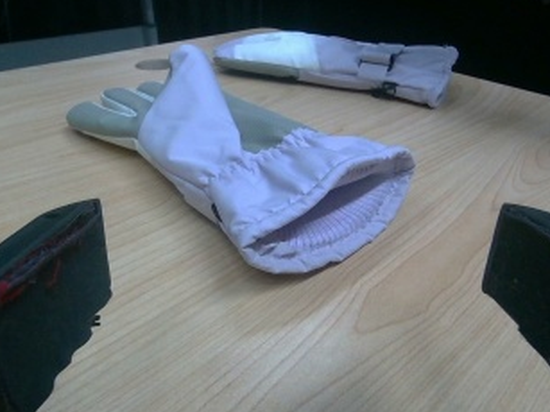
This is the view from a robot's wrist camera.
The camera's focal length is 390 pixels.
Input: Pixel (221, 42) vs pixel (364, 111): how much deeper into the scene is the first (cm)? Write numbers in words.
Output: Twenty centimetres.
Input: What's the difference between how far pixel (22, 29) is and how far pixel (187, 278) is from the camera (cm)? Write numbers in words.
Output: One hundred thirty-seven centimetres.
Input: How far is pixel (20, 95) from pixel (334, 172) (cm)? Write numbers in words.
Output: Thirty-four centimetres.
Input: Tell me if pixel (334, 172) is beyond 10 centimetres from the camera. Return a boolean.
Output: True
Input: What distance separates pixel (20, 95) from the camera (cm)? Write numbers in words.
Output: Thirty-six centimetres.
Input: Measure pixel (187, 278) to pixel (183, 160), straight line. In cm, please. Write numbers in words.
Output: Six centimetres.
